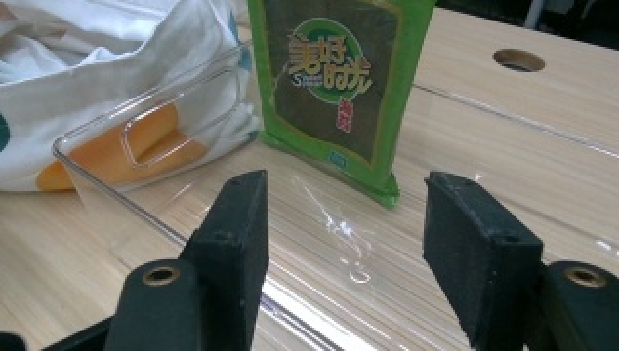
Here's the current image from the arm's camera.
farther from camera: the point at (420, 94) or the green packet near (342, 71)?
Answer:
The point at (420, 94)
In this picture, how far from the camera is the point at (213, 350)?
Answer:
7.8 cm
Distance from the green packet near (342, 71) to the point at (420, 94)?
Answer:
15.8 cm
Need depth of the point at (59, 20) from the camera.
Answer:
37.9 cm
